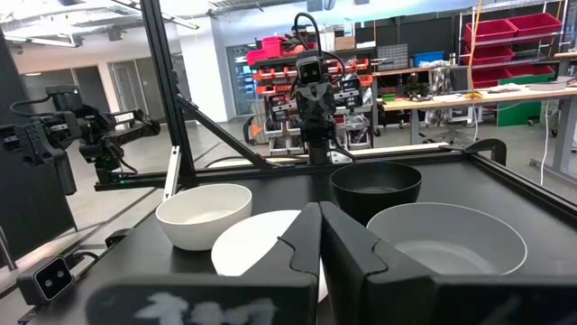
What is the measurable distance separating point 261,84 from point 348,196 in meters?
1.995

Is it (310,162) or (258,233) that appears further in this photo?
(310,162)

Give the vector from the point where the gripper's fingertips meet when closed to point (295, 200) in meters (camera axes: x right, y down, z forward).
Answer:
(0.001, 0.057, 0.484)

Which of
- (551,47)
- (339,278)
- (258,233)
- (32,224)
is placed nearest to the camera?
(339,278)

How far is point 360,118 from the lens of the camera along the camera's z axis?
225.0 cm

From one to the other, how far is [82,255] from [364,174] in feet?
1.673

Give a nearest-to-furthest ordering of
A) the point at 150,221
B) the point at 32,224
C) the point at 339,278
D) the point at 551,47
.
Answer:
the point at 339,278 → the point at 150,221 → the point at 32,224 → the point at 551,47

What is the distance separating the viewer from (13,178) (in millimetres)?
2016

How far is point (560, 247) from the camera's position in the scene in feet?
1.198

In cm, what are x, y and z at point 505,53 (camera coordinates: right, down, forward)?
(261.4, -133.1, 350.3)

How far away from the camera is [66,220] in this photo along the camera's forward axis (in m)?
2.413

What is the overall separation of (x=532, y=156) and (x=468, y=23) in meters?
1.912

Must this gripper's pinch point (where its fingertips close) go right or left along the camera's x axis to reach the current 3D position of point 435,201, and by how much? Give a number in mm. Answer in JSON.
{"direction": "right", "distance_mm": 248}

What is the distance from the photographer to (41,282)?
1.195 ft

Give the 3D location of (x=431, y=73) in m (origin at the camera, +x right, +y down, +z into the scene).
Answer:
(1.506, -0.956, 3.086)

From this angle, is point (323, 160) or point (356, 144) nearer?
point (323, 160)

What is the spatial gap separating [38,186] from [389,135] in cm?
341.9

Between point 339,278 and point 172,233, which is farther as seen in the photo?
point 172,233

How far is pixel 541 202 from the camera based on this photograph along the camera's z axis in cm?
47.0

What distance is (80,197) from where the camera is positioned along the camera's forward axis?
126.76 inches

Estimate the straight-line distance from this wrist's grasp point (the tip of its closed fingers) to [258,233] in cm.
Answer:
29.6

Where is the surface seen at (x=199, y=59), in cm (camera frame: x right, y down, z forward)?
(-144.1, -167.1, 466.0)

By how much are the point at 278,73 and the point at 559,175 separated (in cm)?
241.7

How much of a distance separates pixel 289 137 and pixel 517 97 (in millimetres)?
1637

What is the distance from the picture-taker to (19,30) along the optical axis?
3.899 metres

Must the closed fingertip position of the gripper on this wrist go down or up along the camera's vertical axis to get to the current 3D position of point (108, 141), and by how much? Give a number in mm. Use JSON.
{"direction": "up", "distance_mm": 76}

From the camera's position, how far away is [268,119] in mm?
2411
